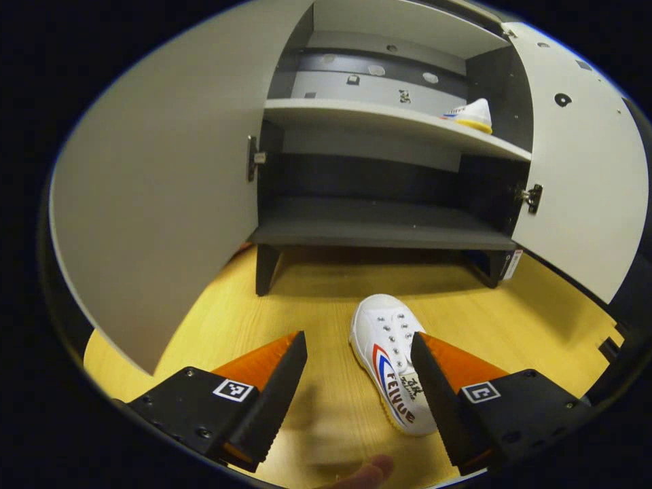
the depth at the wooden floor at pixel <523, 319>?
Approx. 0.251 meters
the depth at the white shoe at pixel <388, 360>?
Approx. 0.179 meters
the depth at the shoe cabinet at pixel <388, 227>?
Approx. 0.307 meters
